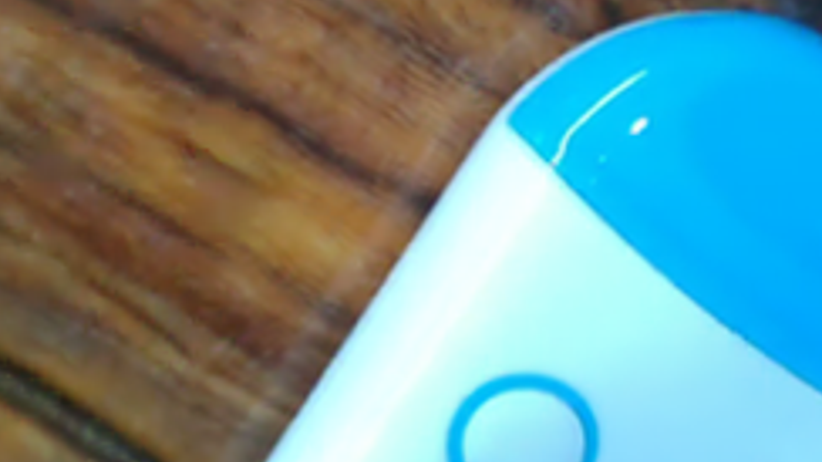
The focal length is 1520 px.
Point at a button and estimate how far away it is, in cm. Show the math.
Location: (527, 423)
Edge pixels: (449, 445), (594, 445)
Span in pixels = 594 - 449 = 145 px
Physical span ≈ 2.5 cm
Depth = focal length * physical span / span in pixels = 1520 * 2.5 / 145 = 26.2 cm
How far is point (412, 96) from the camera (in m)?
0.27
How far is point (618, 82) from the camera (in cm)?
25.4
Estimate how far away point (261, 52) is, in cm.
25.8
